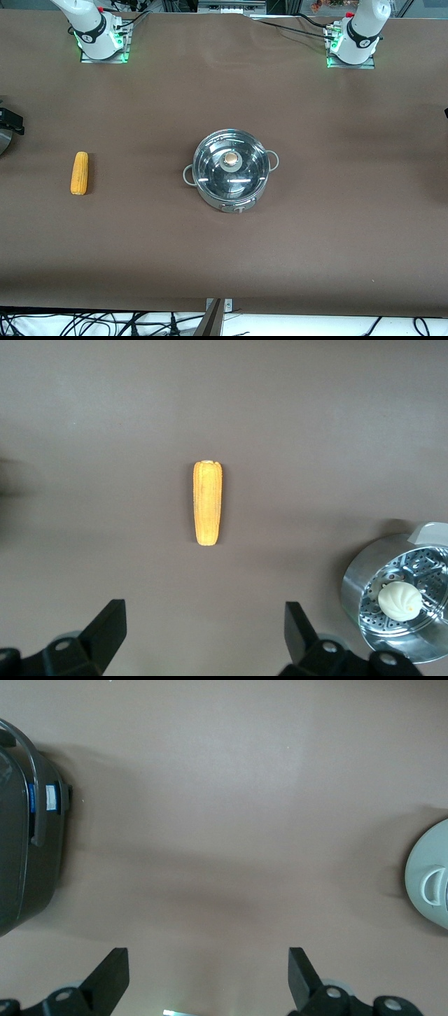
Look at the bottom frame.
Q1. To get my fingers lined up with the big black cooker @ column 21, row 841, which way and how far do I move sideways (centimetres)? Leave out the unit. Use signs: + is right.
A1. -31.7

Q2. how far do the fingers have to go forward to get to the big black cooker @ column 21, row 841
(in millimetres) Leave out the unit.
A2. 270

